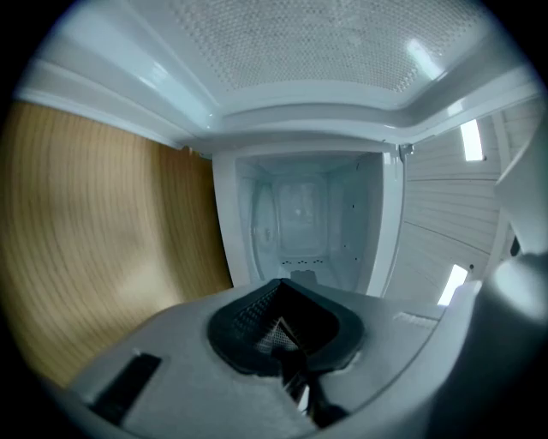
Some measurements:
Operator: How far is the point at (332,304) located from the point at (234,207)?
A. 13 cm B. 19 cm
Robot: A
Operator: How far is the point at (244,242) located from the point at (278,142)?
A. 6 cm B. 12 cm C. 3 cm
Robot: B
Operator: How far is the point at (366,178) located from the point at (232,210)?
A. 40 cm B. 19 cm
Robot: B
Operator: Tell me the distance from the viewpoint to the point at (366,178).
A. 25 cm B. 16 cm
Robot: B
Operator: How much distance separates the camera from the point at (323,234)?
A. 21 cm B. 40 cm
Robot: B
